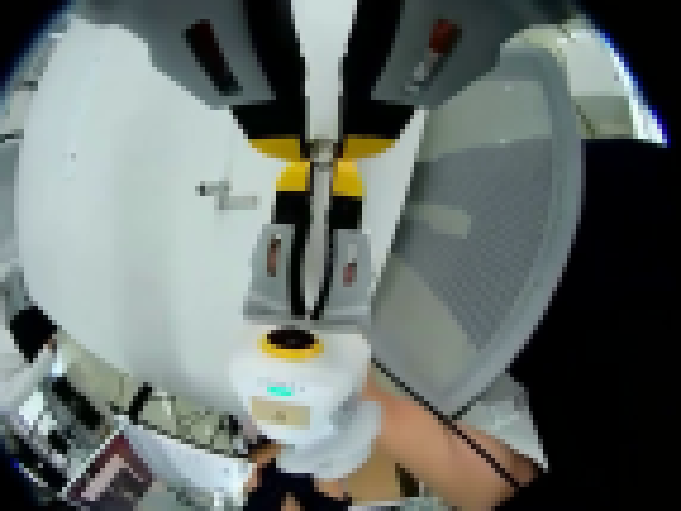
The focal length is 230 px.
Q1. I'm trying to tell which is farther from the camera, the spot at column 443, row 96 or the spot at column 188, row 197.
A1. spot at column 188, row 197

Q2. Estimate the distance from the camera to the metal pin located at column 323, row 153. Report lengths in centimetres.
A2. 12.0

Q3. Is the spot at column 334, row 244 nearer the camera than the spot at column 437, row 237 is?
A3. yes

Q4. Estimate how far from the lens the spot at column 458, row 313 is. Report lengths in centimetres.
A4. 21.7

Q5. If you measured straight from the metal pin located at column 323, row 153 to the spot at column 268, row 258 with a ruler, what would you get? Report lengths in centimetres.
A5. 7.3

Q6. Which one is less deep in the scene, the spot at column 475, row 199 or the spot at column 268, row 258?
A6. spot at column 268, row 258

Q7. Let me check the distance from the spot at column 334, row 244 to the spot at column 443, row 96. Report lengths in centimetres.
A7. 10.7

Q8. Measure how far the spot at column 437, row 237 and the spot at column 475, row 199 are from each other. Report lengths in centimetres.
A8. 6.5

